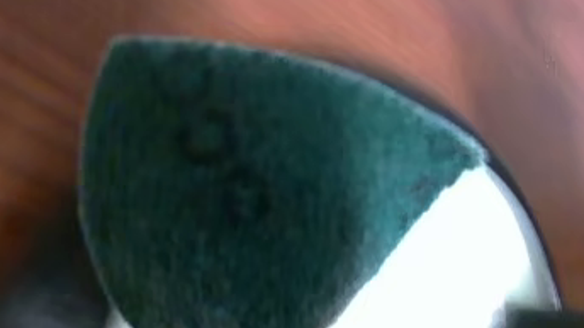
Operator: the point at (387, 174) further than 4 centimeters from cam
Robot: Yes
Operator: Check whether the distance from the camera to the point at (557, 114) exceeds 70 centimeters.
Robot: No
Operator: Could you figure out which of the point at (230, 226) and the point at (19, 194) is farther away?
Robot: point at (19, 194)
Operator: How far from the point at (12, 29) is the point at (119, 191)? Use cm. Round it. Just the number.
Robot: 13
